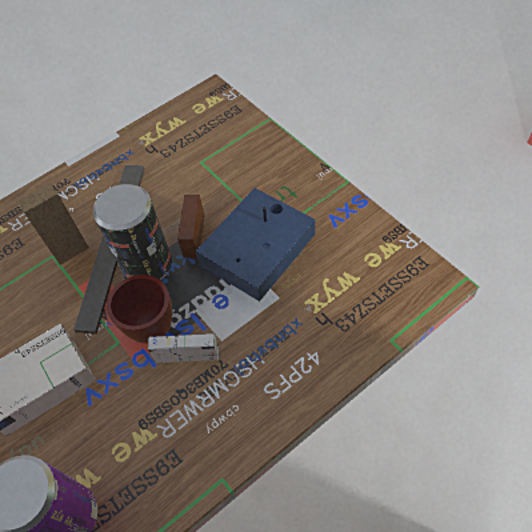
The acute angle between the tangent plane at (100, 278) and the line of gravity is 90°.
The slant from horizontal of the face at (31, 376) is 0°.
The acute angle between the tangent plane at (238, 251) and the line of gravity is 89°.
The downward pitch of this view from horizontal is 56°.
